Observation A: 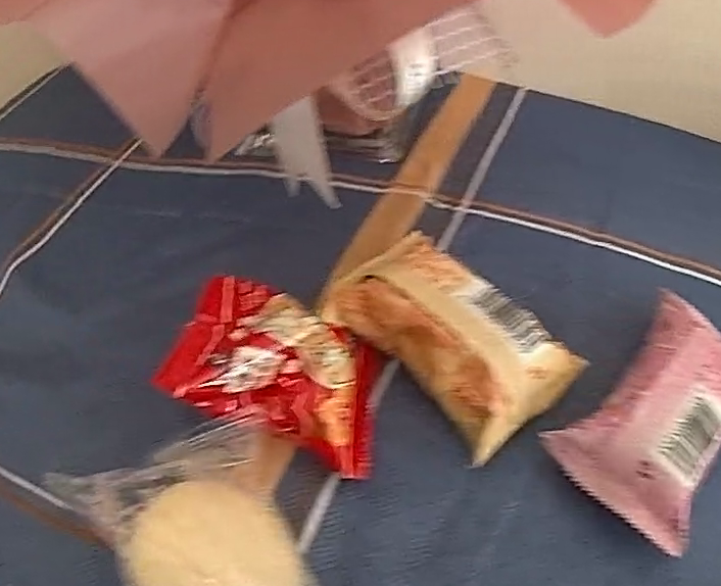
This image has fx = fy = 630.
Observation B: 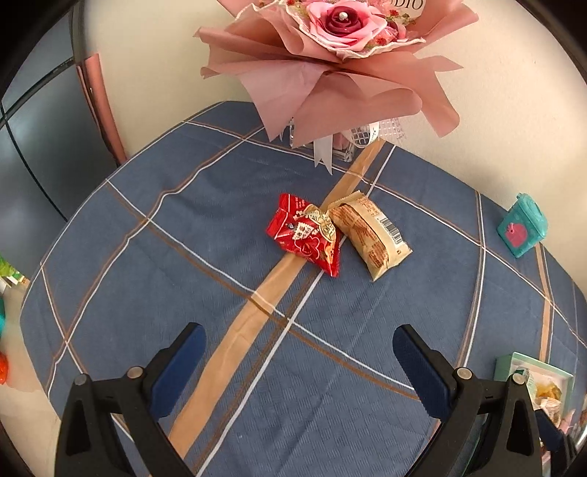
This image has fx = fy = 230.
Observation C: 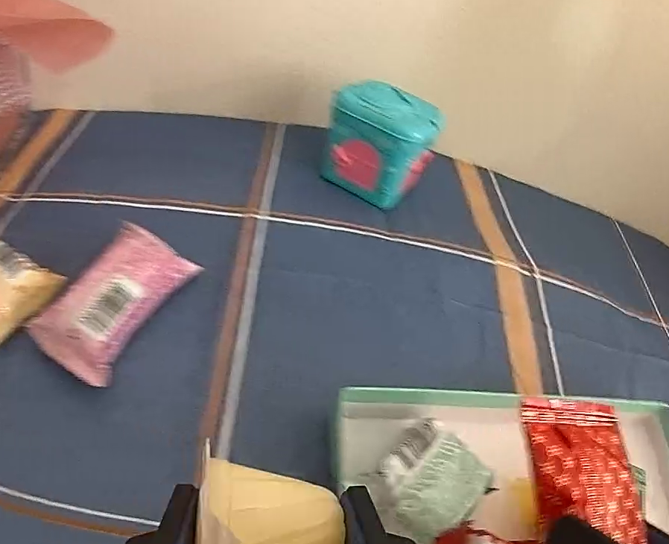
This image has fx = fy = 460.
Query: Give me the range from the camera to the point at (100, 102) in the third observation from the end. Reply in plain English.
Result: The depth of the point at (100, 102) in the third observation from the end is 479 millimeters.
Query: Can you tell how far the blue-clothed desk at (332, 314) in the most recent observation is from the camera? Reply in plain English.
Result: Along the camera's viewing axis, the blue-clothed desk at (332, 314) in the most recent observation is 297 millimeters out.
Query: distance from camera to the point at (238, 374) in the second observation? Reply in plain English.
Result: Relative to the camera, the point at (238, 374) in the second observation sits at a depth of 175 millimeters.
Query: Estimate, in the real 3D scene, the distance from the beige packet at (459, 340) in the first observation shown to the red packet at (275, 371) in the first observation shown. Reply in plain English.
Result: The beige packet at (459, 340) in the first observation shown and the red packet at (275, 371) in the first observation shown are 68 millimeters apart.
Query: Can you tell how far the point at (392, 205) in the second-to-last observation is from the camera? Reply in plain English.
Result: Relative to the camera, the point at (392, 205) in the second-to-last observation sits at a depth of 282 millimeters.
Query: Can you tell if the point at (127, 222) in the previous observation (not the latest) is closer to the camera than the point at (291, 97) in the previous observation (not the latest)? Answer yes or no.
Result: No.
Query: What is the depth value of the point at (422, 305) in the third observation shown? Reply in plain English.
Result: Relative to the camera, the point at (422, 305) in the third observation shown sits at a depth of 322 millimeters.
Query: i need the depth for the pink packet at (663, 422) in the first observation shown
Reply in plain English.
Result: Measured from the camera, the pink packet at (663, 422) in the first observation shown is 202 millimeters away.
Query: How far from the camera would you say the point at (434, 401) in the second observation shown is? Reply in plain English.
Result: The distance between the lens and the point at (434, 401) in the second observation shown is 58 millimeters.
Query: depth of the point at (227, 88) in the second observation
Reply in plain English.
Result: The distance between the lens and the point at (227, 88) in the second observation is 437 millimeters.
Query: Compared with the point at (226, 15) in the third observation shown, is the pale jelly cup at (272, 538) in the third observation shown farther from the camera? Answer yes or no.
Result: No.
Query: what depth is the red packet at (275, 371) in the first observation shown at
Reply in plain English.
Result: The scene depth at the red packet at (275, 371) in the first observation shown is 224 millimeters.
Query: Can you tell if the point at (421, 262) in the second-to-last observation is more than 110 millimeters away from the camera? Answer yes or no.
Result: Yes.
